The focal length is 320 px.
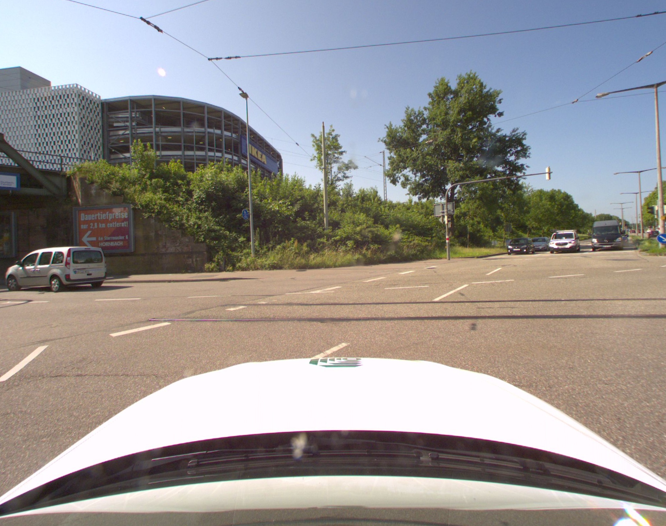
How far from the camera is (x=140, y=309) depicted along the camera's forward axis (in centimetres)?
820

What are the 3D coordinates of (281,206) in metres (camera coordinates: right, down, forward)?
(-3.41, -3.71, 20.75)

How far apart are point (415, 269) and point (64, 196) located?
22.4 meters

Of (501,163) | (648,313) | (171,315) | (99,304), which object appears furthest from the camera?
(501,163)

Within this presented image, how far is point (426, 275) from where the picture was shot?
1311 cm

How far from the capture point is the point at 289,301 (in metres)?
8.36

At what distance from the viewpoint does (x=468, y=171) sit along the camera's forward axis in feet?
104

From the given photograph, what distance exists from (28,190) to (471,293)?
985 inches

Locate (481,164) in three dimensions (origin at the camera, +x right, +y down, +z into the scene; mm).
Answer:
(17286, -11304, 36246)

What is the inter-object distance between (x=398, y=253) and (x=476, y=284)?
12777 millimetres

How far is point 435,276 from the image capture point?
12557 millimetres

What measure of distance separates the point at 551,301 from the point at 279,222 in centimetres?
1632

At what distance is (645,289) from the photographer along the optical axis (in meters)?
8.02

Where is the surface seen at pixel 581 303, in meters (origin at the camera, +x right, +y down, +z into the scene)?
(5.12, 0.82, 6.68)

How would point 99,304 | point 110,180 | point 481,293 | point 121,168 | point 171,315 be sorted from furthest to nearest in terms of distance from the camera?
point 121,168, point 110,180, point 99,304, point 481,293, point 171,315

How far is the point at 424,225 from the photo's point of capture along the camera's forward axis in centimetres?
3190

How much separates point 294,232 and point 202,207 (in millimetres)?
6336

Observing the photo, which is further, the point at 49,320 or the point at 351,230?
the point at 351,230

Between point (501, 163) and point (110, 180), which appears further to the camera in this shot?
point (501, 163)

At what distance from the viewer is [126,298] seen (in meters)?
10.3

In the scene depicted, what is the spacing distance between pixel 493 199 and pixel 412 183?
12.8 m

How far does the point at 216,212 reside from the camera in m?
21.0

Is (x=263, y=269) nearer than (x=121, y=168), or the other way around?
(x=263, y=269)
